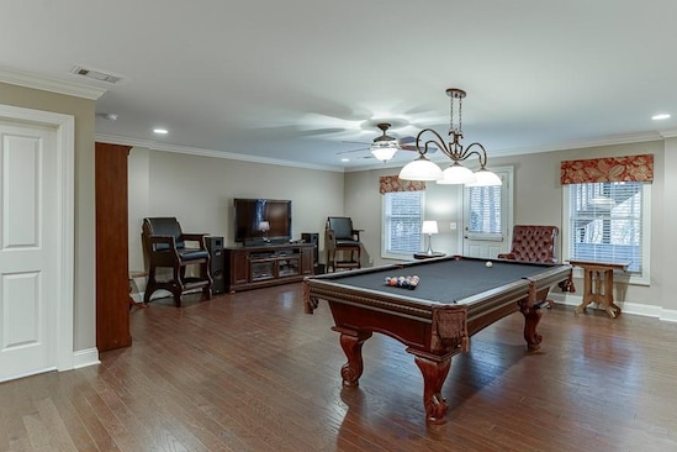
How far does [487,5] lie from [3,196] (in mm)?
3846

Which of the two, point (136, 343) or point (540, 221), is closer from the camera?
point (136, 343)

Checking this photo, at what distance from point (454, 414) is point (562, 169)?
462cm

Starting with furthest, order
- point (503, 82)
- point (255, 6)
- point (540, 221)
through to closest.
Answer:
point (540, 221), point (503, 82), point (255, 6)

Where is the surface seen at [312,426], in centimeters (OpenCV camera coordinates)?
(-16, 128, 258)

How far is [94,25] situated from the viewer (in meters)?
2.39

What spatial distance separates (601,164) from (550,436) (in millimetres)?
4493

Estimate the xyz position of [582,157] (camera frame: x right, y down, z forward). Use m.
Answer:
(3.63, -1.02, 5.73)

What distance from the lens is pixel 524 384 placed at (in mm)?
3154

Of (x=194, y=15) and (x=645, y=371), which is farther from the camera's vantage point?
(x=645, y=371)

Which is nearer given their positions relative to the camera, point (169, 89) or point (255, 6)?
point (255, 6)

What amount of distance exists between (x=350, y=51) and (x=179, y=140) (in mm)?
4197

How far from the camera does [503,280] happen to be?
132 inches

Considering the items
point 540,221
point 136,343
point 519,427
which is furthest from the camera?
point 540,221

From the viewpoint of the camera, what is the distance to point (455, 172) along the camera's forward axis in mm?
3560

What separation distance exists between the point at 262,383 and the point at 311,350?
2.84ft

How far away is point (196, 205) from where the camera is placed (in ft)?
22.7

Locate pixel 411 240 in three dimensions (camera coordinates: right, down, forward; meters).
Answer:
(1.50, 0.29, 8.08)

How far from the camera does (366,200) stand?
8.81 m

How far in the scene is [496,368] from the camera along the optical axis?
351cm

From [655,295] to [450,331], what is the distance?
4683 mm

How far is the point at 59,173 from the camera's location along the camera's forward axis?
3.44 metres

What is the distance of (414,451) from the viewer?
230 centimetres
